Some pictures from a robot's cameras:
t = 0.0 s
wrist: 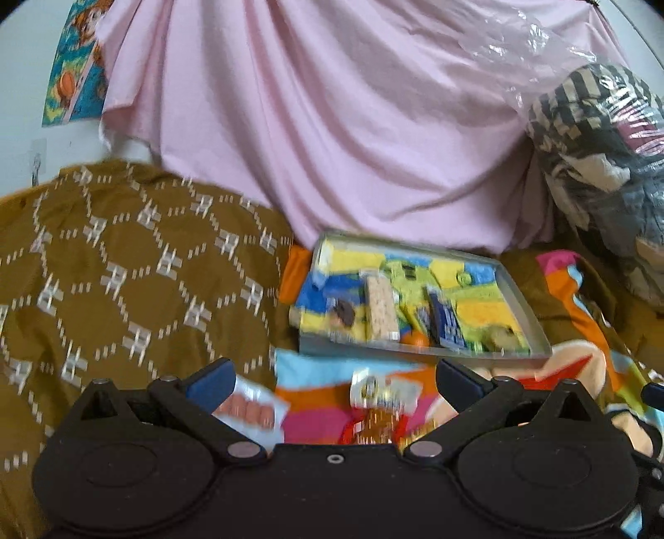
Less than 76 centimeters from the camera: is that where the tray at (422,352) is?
Yes
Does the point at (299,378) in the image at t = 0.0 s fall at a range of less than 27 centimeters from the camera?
No
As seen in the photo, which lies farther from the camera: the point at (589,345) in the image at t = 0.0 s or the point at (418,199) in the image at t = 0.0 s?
The point at (418,199) in the image at t = 0.0 s
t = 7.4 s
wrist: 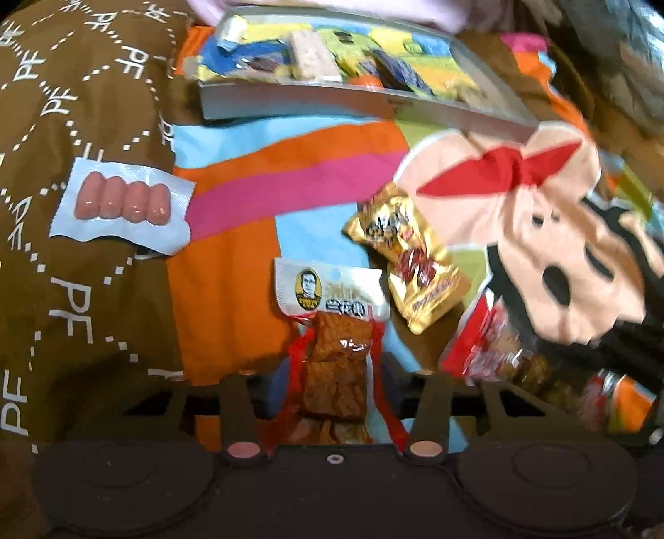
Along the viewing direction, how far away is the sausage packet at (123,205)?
14.3 centimeters
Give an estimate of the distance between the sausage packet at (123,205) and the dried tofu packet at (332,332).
13.9 centimeters
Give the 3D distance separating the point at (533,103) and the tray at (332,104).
29.0 centimeters
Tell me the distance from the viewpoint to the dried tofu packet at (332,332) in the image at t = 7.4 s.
15.9 centimeters
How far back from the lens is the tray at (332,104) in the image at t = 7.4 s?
22.3 centimeters
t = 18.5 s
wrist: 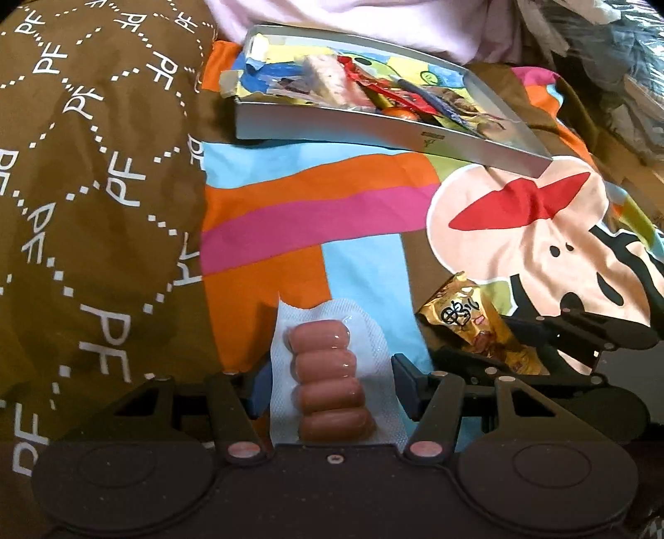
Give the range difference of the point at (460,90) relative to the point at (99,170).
26.1 centimeters
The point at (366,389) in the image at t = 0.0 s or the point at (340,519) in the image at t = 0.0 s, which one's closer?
The point at (340,519) in the image at t = 0.0 s
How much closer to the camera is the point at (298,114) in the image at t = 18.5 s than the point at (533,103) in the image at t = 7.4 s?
8.9 centimeters
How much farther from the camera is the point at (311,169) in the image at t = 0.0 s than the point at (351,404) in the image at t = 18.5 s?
35.3 centimeters
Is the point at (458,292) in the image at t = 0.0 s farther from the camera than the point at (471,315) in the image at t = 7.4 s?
Yes
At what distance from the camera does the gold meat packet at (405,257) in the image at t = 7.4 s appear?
20.4 centimeters
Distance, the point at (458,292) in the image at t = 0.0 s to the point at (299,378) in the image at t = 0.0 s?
30.5 centimeters
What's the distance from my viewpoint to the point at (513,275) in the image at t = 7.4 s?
23.8 centimeters
